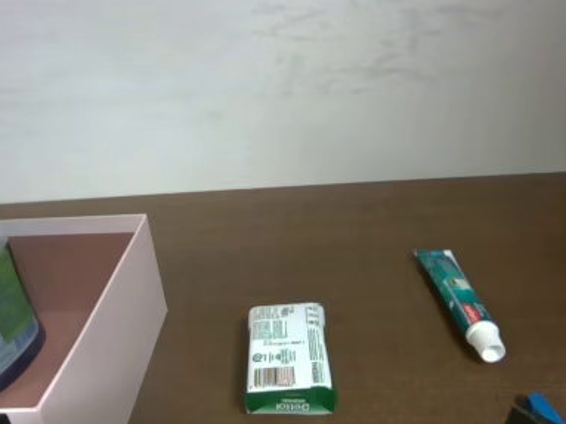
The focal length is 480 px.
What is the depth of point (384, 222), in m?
0.516
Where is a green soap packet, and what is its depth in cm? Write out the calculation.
Position in the image: (288, 362)
Edges: (249, 358), (327, 358)
Size in the image = 327 - 249 = 78 px
True size ≈ 5.1 cm
Depth = focal length · true size / size in the image = 480 · 5.1 / 78 = 31.4 cm
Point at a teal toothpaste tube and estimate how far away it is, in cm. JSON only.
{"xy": [473, 318], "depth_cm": 34.1}
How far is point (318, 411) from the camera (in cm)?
30.0
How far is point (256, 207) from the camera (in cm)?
57.2
